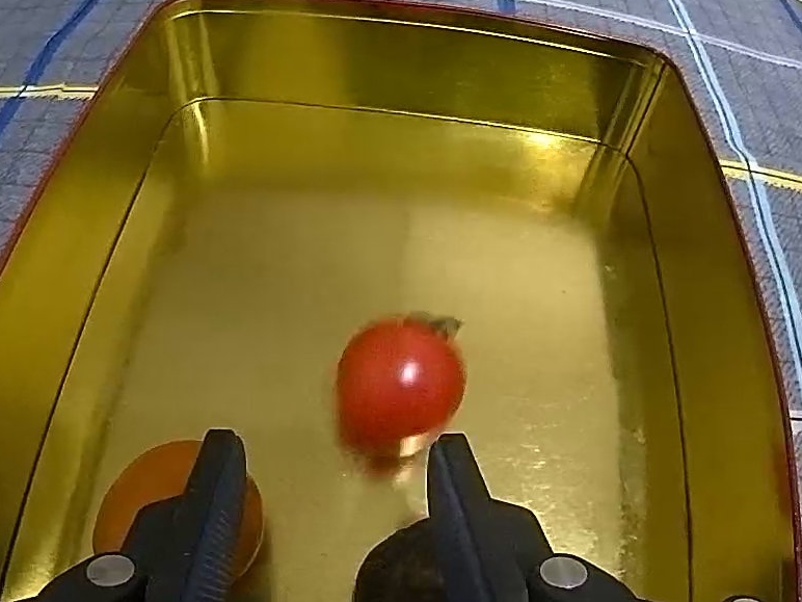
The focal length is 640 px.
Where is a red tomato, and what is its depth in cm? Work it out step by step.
Position in the image: (401, 378)
Opposite edges: (337, 391), (464, 381)
Apparent span = sqrt((464 - 337)^2 + (391 - 381)^2) = 127 px
Physical span: about 3.1 cm
Depth = focal length * physical span / apparent span = 640 * 3.1 / 127 = 15.6 cm
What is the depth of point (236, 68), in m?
0.219
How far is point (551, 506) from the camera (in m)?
0.151
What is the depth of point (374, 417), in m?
0.147
